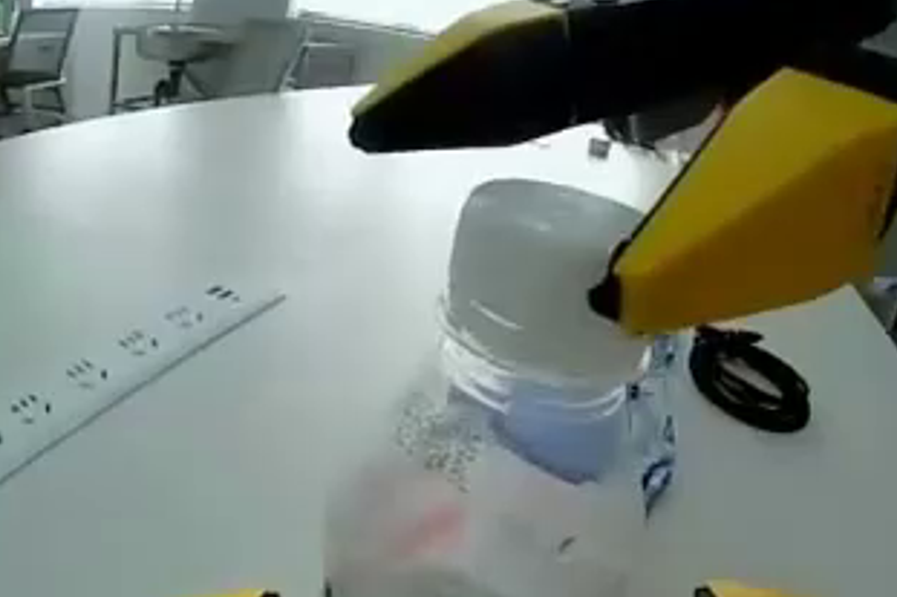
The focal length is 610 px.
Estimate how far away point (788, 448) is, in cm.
37.3
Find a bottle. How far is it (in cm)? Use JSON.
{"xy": [485, 529], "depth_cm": 8.7}
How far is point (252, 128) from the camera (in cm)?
86.4
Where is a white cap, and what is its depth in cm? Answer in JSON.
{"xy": [537, 240], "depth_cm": 7.2}
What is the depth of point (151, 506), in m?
0.222
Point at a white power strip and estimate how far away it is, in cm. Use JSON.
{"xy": [160, 341], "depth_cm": 32.6}
